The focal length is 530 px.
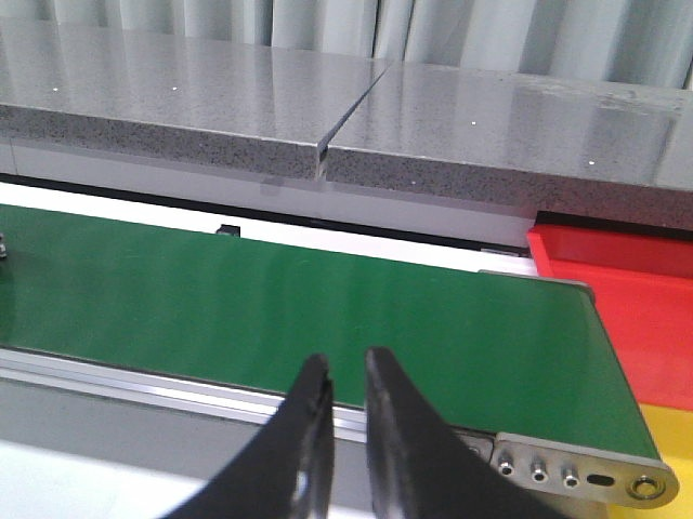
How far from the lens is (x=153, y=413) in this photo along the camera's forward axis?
0.333 m

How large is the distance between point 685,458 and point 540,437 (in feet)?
0.496

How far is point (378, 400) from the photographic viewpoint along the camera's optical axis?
9.9cm

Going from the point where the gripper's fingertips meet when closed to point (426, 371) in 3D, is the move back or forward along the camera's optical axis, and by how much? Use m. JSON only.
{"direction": "forward", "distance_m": 0.167}

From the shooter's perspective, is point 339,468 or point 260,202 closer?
point 339,468

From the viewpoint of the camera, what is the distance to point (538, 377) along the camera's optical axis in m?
0.285

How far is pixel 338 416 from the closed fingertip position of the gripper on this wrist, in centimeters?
15.2

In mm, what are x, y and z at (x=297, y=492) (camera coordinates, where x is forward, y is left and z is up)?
(67, 6, -31)

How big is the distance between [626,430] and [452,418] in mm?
83

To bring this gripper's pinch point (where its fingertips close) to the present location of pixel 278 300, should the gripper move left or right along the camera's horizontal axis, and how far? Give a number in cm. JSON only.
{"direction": "left", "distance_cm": 4.3}

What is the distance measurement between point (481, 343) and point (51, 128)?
1.658 ft

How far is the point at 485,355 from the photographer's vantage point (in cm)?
29.9

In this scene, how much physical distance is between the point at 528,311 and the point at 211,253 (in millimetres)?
216

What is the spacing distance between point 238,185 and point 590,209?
1.173 feet

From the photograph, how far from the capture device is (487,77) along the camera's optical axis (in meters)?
0.954

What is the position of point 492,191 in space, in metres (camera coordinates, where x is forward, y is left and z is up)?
(0.519, -0.145, 0.054)

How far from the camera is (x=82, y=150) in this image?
1.977ft

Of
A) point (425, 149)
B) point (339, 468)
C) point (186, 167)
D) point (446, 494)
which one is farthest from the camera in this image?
point (186, 167)

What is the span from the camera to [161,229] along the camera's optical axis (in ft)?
1.317

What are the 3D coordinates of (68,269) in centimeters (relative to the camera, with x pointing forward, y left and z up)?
(34.4, 17.5, -1.5)

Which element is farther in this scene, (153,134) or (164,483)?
(153,134)

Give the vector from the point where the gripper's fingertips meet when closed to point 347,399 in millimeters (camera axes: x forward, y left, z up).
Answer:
(144, 1, -43)

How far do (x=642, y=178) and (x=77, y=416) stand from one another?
50.5cm

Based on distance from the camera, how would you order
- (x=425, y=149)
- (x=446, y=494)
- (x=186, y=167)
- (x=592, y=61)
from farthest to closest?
(x=592, y=61)
(x=186, y=167)
(x=425, y=149)
(x=446, y=494)

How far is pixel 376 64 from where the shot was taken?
3.259ft

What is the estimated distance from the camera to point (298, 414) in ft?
0.281

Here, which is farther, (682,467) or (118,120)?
(118,120)
